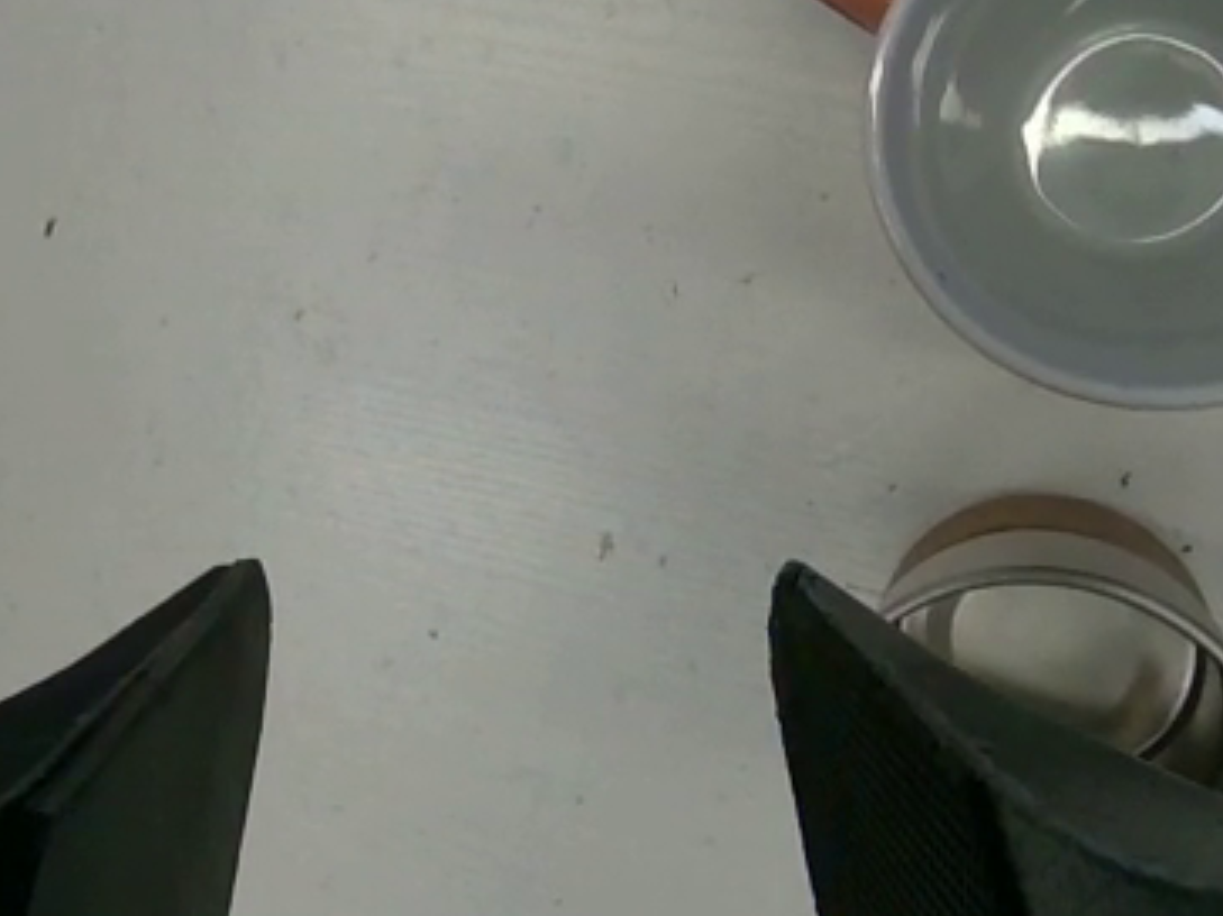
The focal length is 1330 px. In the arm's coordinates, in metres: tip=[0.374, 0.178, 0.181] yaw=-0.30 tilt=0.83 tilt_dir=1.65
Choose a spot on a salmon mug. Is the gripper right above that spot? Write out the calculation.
Salmon mug: pixel (1204, 62)
Where the gripper would land: (797, 391)
Gap right in the image ≈ 0.080 m
Gap up in the image ≈ 0.070 m
Image right, in the arm's axes = (cos(yaw), sin(yaw)) = (cos(-0.30), sin(-0.30)) = (0.955, -0.296)
Image up, in the arm's axes = (-sin(yaw), cos(yaw)) = (0.296, 0.955)
Move = gap right × image right + gap up × image up = 0.080 × (0.955, -0.296) + 0.070 × (0.296, 0.955) = (0.097, 0.043) m
New position = tip + move = (0.374, 0.178) + (0.097, 0.043) = (0.471, 0.221) m
Distance to move = √(0.097² + 0.043²) = 0.106 m
Lined up (within 0.02 m)? 0.106 ≥ 0.02, so no
